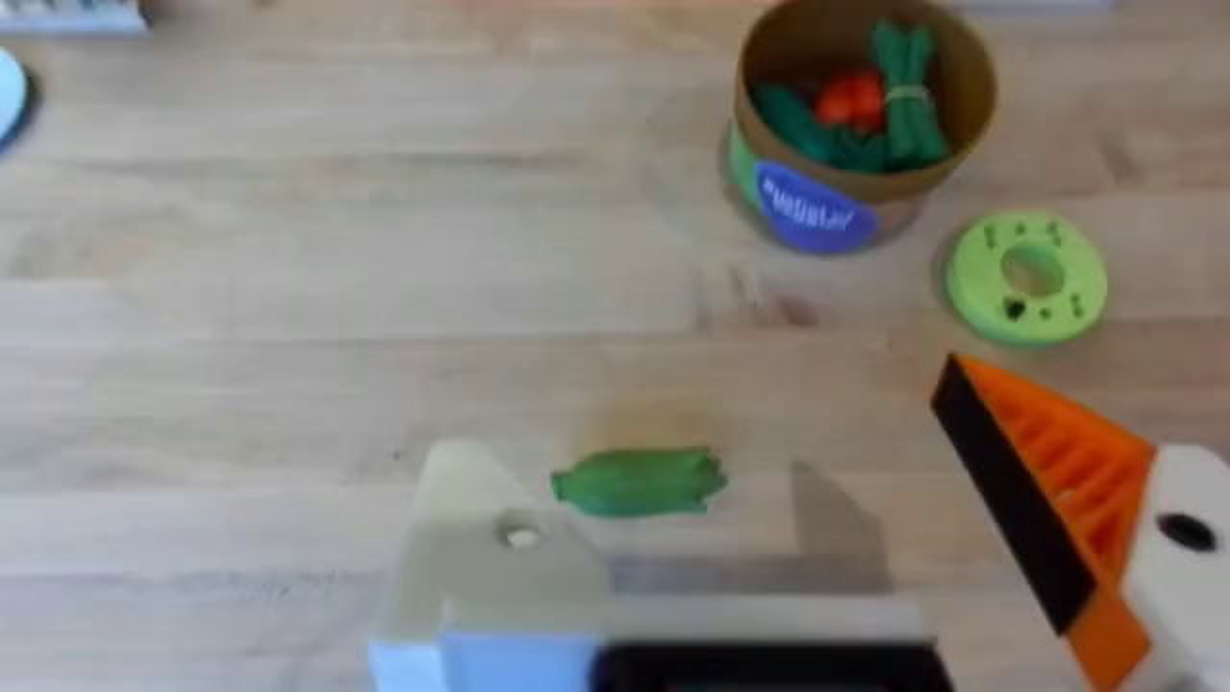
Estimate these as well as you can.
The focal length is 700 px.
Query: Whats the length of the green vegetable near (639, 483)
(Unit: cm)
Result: 9 centimetres
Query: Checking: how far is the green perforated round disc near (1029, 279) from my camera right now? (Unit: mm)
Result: 431 millimetres
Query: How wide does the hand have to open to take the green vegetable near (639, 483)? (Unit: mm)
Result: 35 millimetres
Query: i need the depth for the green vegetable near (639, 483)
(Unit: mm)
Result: 365 millimetres
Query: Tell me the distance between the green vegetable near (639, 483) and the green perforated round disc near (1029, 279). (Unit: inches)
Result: 11 inches
